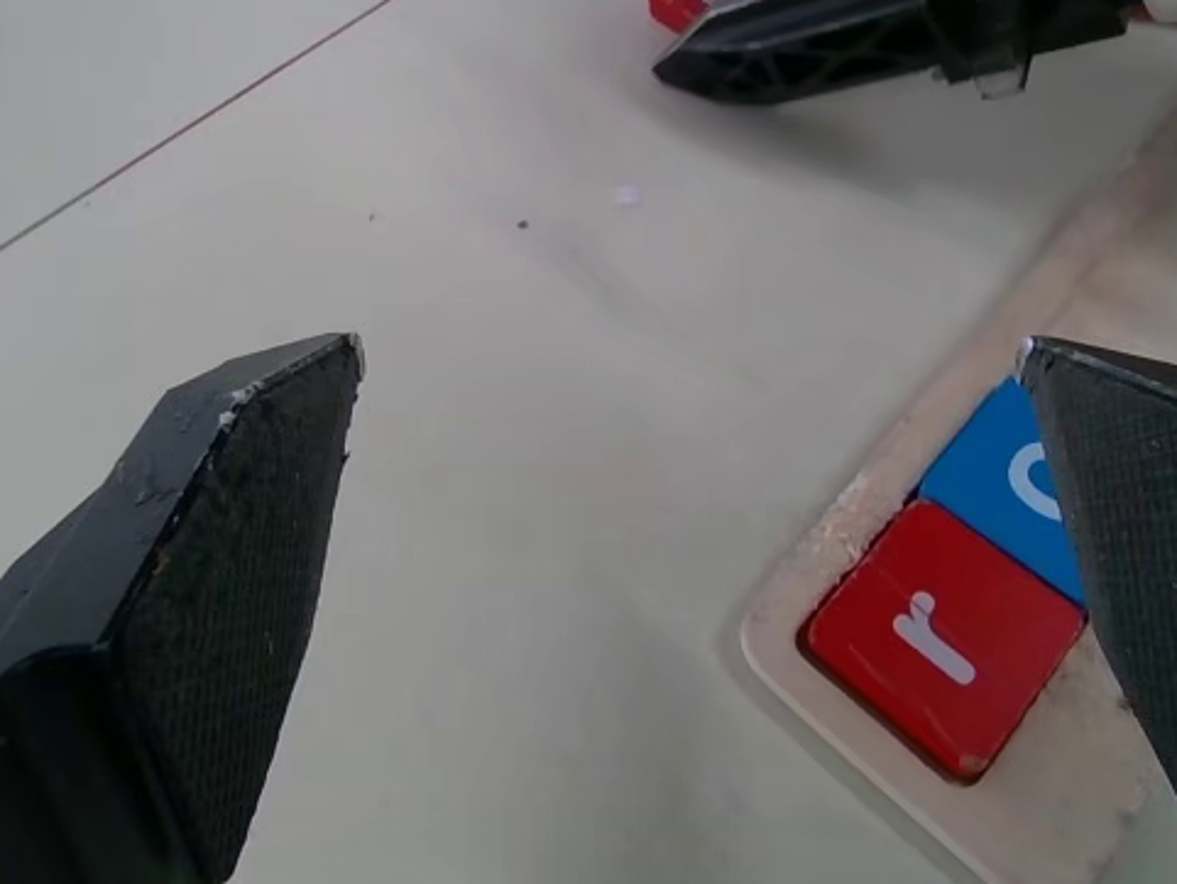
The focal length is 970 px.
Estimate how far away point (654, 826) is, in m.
0.144
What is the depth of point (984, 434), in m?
0.168
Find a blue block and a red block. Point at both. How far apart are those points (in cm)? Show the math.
Blue block: at (987, 478), depth ≈ 16.3 cm
Red block: at (943, 637), depth ≈ 14.8 cm
Difference across the image ≈ 2.5 cm
Depth difference = 16.3 - 14.8 = 1.5 cm
Distance = √(difference across the image² + depth difference²) = √(2.5² + 1.5²) = 2.9 cm
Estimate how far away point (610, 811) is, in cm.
14.6
